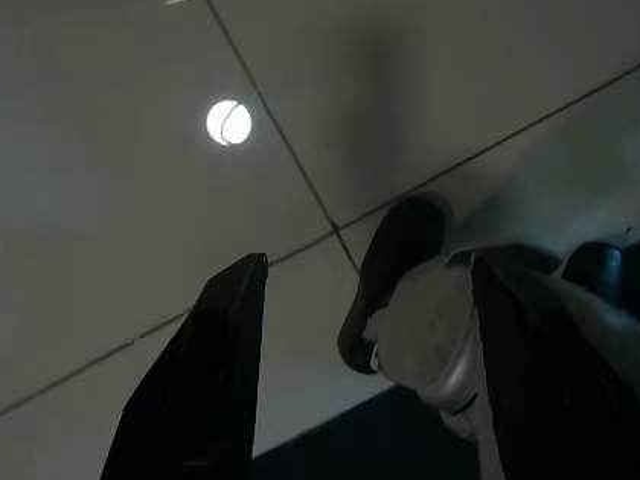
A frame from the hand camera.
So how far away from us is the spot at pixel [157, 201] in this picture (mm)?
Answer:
631 millimeters
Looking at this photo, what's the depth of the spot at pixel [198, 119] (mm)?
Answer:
622 millimeters
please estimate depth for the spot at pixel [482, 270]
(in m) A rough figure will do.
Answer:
0.11 meters
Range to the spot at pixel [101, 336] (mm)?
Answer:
650 millimeters
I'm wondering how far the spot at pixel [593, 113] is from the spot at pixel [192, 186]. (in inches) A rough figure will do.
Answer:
17 inches
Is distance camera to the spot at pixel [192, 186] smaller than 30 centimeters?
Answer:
No
